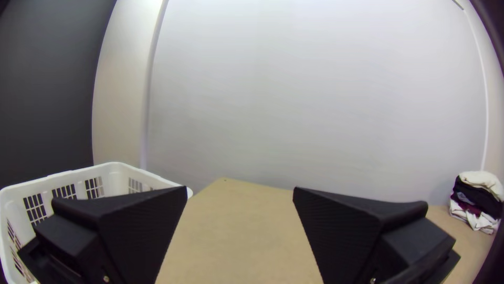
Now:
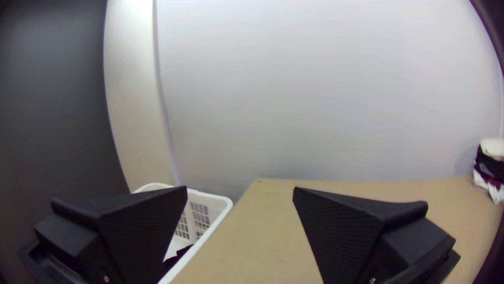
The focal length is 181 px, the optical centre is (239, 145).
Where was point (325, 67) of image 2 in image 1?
[311, 80]
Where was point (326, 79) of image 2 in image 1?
[309, 92]
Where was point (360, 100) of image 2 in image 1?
[340, 117]
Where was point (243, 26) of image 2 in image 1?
[243, 29]
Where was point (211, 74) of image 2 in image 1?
[201, 67]
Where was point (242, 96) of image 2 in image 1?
[226, 93]
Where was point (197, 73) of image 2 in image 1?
[188, 64]
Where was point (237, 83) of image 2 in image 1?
[223, 80]
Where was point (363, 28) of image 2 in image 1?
[355, 51]
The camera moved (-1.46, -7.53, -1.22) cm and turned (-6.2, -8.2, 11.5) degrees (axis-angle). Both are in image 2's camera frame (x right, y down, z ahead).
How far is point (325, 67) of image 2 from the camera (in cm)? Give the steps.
In image 1: (311, 80)
Lens distortion: too large to triangulate
Depth by eye: about 49.5 cm
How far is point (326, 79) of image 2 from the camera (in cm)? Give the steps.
In image 1: (309, 92)
Lens distortion: too large to triangulate
Depth by eye: about 50.7 cm
